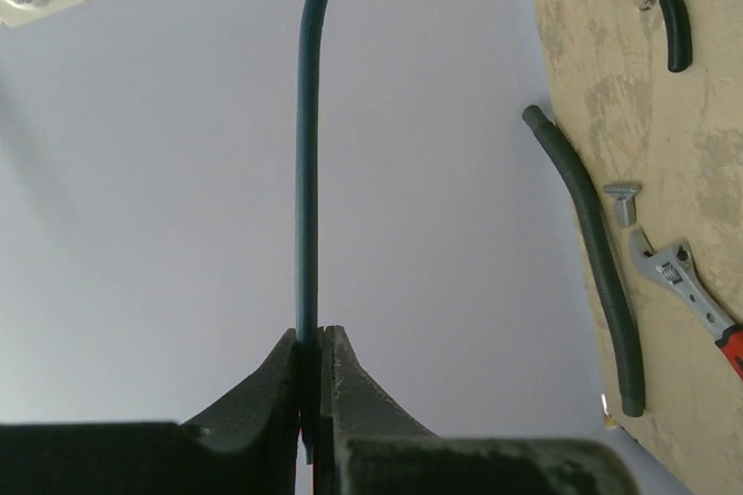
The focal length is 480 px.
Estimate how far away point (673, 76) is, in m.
0.364
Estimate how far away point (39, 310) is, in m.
0.634
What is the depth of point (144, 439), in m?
0.034
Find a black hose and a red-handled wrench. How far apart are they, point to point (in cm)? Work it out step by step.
Black hose: pixel (625, 340), depth ≈ 52.0 cm
Red-handled wrench: pixel (664, 265), depth ≈ 42.2 cm
Offset across the image ≈ 8.8 cm
Depth offset = 52.0 − 42.2 = 9.8 cm
Total distance = √(offset across the image² + depth offset²) = √(8.8² + 9.8²) = 13.2 cm
